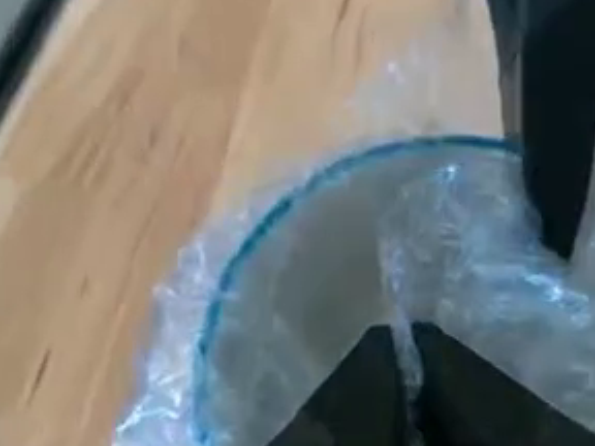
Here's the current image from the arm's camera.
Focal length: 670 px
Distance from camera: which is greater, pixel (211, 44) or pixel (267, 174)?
Pixel (211, 44).
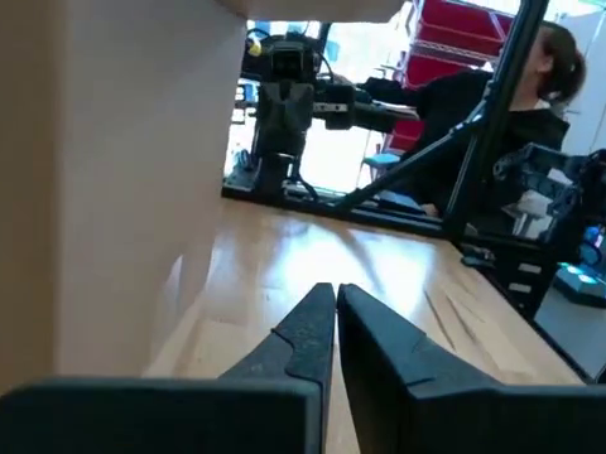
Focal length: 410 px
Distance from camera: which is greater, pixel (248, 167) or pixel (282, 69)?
Pixel (248, 167).
